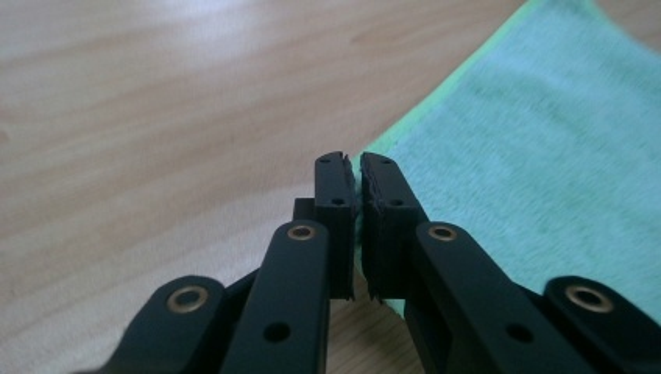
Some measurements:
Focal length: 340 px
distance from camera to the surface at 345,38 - 18 cm.
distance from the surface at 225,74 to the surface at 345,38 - 7 cm.
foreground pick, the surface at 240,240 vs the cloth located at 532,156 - The surface at 240,240.
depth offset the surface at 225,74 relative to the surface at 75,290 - 5 cm.
